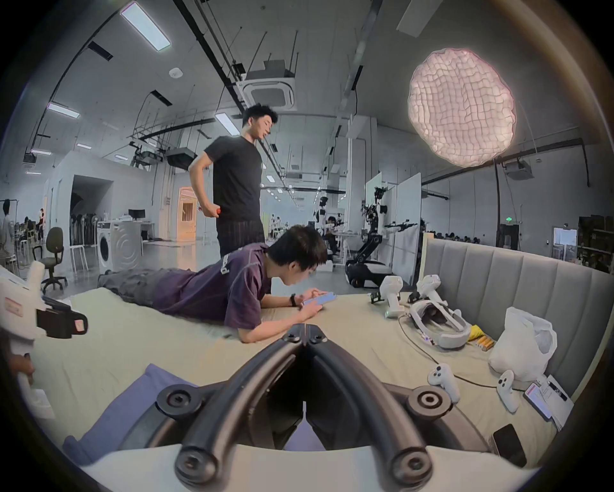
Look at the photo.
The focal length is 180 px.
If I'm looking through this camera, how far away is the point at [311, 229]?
I'd estimate 28.0 inches.
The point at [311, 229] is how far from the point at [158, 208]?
Around 297.0 inches, point to point.
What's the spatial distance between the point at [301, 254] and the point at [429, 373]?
About 22.7 inches.
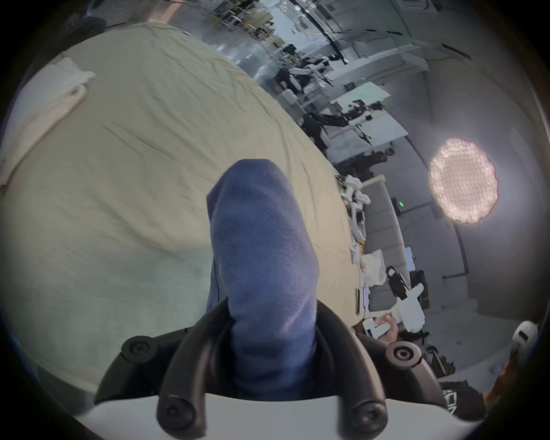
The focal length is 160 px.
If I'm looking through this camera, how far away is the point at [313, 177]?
I'd estimate 30.7 inches.
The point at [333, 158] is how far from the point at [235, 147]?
Around 121.7 inches, point to point.
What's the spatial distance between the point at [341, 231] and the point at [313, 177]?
About 13.8 inches.
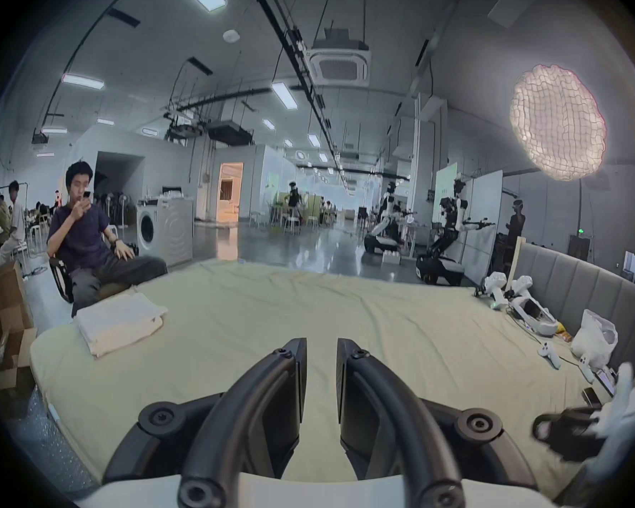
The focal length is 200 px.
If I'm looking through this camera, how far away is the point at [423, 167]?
I'd estimate 201.1 inches.
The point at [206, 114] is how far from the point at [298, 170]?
Around 162.9 inches, point to point.
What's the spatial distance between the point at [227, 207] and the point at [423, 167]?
About 265.7 inches.
